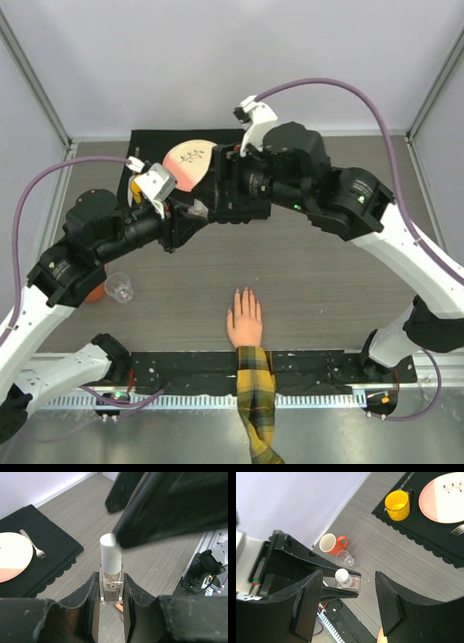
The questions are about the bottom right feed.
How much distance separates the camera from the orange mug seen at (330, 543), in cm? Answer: About 61.6 centimeters.
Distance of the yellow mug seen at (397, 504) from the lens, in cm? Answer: About 57.4 centimeters.
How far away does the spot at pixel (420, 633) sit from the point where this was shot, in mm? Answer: About 56 millimeters.
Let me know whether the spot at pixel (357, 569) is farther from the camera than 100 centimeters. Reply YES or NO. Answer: NO.
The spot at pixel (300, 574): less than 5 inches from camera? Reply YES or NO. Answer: NO.
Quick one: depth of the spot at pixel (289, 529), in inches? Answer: About 26.7 inches.
